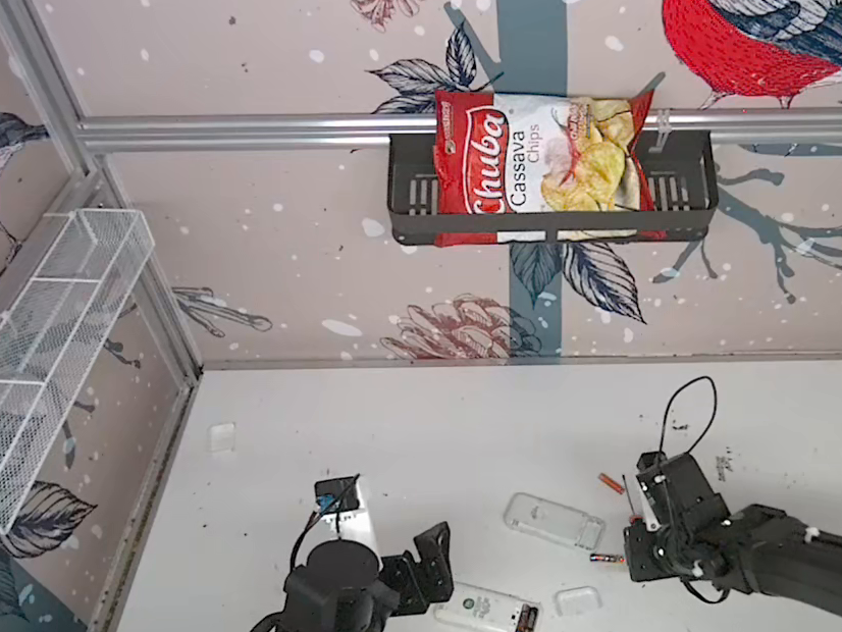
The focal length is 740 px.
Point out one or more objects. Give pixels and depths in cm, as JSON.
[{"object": "red cassava chips bag", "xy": [495, 154], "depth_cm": 88.4}, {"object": "black wire basket", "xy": [685, 174], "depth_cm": 96.8}]
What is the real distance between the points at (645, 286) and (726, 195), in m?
0.188
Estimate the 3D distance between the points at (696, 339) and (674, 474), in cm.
56.0
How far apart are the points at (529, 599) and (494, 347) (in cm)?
47.3
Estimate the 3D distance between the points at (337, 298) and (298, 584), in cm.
71.5
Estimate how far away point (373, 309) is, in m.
1.211
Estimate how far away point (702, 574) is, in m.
0.691
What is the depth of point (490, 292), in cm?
119.3
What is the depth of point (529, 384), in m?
1.280
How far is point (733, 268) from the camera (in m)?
1.159
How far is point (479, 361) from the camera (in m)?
1.284
